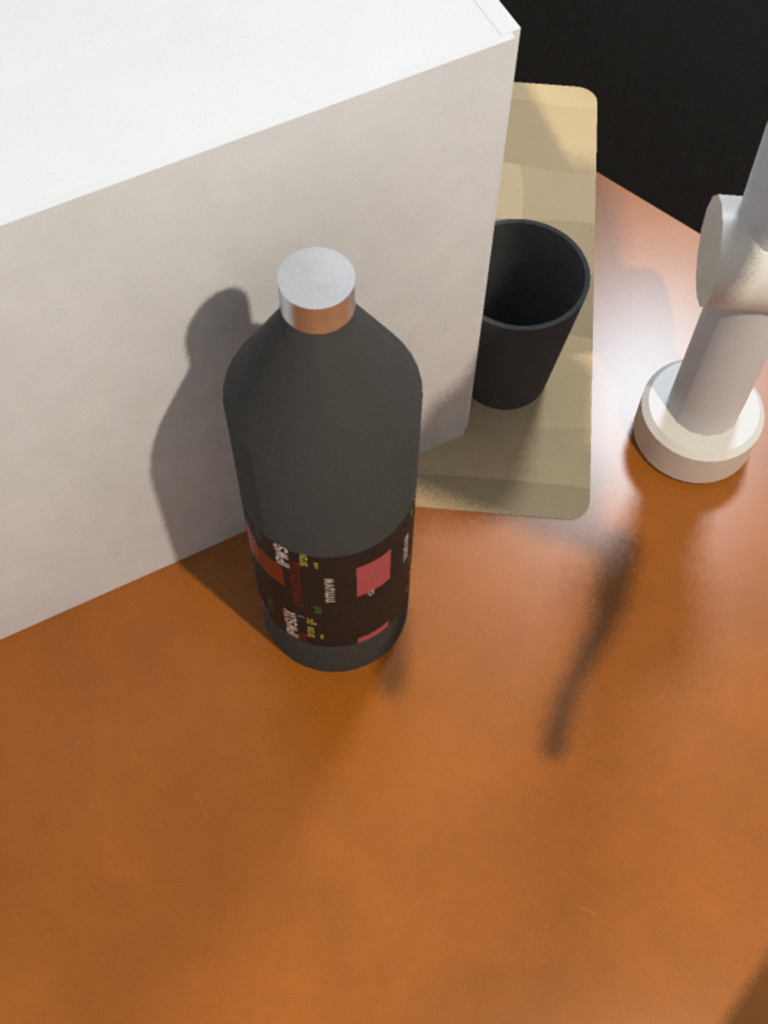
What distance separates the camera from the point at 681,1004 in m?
0.651

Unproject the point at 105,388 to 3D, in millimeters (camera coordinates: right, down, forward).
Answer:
(-132, -58, 591)

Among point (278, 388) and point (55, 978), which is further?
point (55, 978)

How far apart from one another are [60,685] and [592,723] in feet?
1.016

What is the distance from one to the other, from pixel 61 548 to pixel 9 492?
7.4cm

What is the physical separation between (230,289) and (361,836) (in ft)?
1.016

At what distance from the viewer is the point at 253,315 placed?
59.9 centimetres

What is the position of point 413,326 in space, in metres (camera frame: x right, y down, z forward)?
(0.016, -0.100, 0.675)

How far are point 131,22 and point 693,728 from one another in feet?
1.568

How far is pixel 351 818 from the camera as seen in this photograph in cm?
69.4

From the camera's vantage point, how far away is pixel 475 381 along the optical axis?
800 millimetres

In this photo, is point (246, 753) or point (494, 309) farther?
point (494, 309)

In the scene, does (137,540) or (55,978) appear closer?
(55,978)

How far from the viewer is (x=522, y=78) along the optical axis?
3.909 ft

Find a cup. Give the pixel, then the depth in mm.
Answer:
(526, 296), 807 mm

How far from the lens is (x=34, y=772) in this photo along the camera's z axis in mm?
704

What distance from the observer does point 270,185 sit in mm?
530

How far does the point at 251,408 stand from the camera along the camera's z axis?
525 mm
